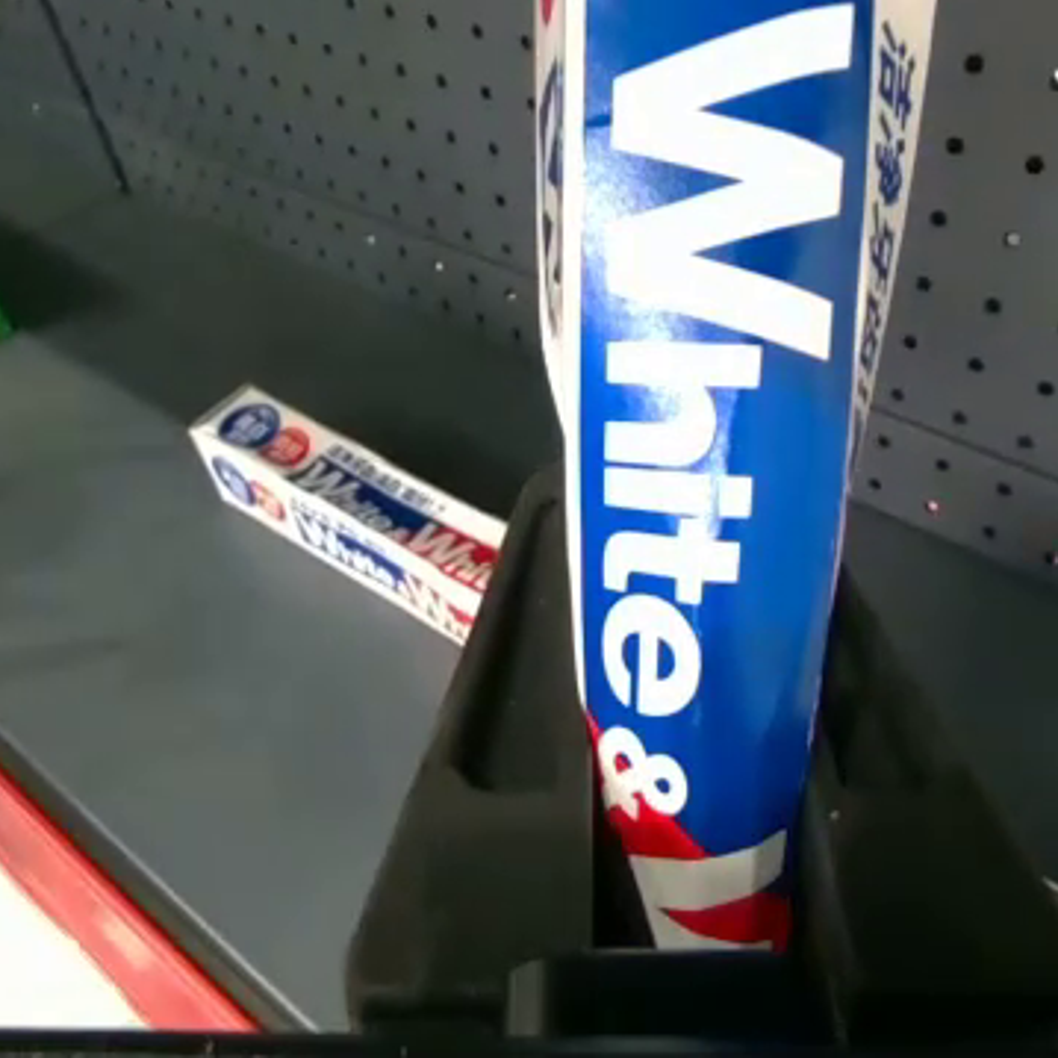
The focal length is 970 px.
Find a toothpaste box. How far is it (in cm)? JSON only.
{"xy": [405, 537], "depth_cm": 34.7}
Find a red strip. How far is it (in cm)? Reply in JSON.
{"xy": [169, 988], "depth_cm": 29.9}
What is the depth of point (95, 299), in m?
0.526
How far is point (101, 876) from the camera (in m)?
0.316
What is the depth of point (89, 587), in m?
0.392
